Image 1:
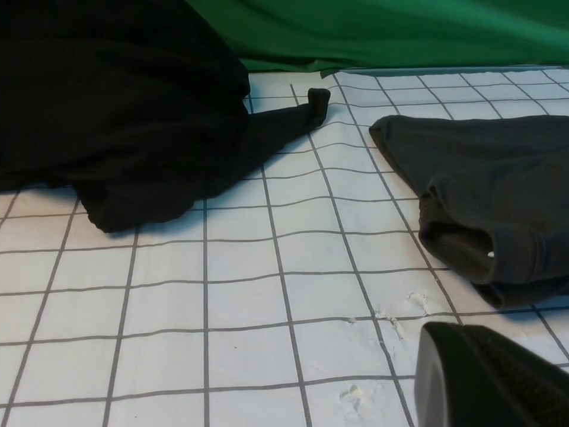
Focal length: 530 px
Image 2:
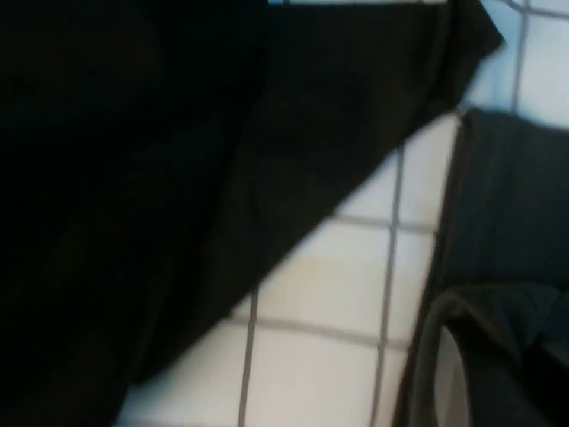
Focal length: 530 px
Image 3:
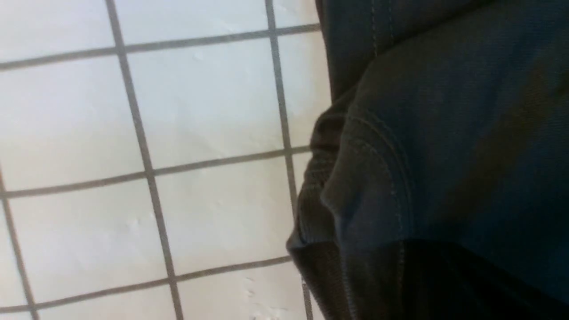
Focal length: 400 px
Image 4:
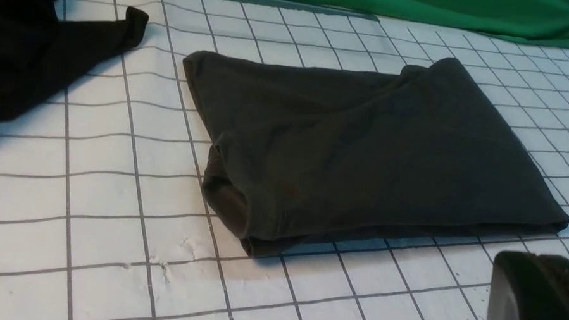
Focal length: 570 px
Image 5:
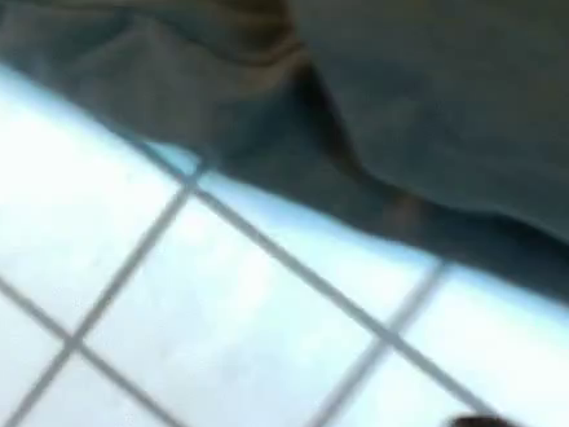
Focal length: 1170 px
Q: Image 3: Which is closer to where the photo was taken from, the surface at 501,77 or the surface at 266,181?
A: The nearer one is the surface at 501,77.
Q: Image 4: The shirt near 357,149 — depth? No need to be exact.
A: Close to 0.48 m.
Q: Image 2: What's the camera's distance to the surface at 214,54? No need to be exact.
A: 0.16 m or so.
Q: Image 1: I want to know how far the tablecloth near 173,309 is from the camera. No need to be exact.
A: The tablecloth near 173,309 sits about 0.31 m away.
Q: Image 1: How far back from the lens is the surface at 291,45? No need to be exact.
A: Somewhere near 0.62 m.
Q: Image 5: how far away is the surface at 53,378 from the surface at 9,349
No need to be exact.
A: They're about 0.01 m apart.
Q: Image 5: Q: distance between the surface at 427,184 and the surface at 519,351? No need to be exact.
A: About 0.04 m apart.
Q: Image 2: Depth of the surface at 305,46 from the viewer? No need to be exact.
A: Looks like 0.18 m.
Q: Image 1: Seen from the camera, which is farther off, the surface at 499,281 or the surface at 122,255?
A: That's the surface at 122,255.
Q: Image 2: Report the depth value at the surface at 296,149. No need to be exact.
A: Looks like 0.18 m.
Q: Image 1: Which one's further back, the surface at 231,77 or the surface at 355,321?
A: Probably the surface at 231,77.
